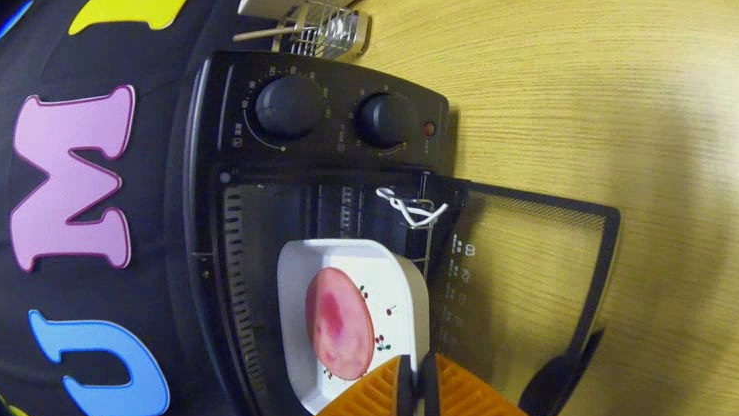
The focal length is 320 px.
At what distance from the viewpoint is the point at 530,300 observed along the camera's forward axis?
188 millimetres

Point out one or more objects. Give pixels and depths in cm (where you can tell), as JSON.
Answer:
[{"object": "small wire rack", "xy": [327, 30]}, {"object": "black toaster oven", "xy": [317, 185]}, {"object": "pale wood-grain tabletop", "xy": [672, 135], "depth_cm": 11.5}]

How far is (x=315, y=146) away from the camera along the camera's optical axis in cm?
17.3

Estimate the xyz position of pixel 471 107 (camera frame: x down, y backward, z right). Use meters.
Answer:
(-0.092, -0.234, 0.078)

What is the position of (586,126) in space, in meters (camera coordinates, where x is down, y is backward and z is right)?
(-0.062, -0.163, 0.133)

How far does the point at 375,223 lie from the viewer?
9.10 inches

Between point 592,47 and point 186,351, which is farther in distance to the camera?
point 186,351

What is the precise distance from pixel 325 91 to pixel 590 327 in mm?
227

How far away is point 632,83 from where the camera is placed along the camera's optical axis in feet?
0.433

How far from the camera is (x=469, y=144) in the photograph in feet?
0.769

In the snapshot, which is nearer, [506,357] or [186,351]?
[506,357]

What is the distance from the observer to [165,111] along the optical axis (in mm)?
547

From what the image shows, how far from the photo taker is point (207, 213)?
5.88 inches

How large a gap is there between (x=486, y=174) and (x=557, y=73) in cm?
10.2

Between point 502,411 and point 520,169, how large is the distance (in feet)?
0.578

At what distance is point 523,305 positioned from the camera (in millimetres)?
192

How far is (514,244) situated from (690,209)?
0.405 ft

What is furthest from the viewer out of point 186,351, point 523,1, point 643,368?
point 186,351
